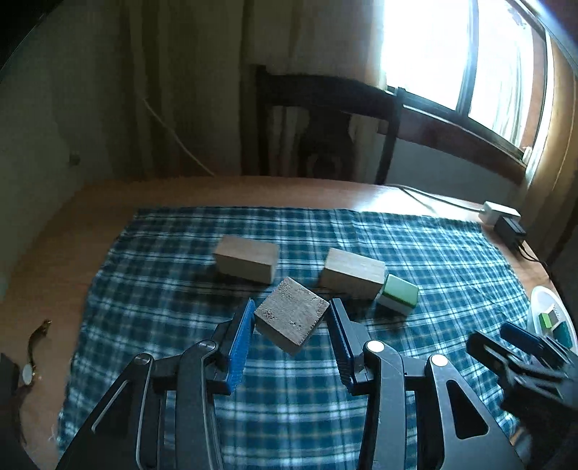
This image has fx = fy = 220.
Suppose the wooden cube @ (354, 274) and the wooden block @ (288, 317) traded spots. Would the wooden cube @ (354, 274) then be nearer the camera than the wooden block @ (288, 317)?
yes
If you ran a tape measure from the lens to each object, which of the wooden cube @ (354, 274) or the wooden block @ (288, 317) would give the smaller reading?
the wooden block
